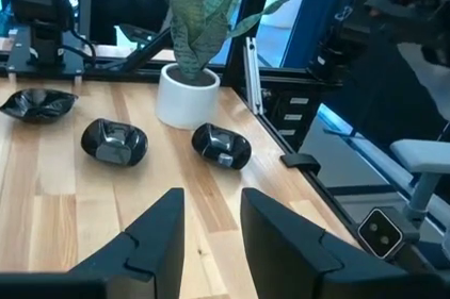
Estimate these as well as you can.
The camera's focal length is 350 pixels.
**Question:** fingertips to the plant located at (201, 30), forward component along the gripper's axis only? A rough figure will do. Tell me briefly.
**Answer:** Something like 0.41 metres.

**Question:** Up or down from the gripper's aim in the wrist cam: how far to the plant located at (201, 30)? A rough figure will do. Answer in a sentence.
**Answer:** Moving 0.04 metres up aligns it.

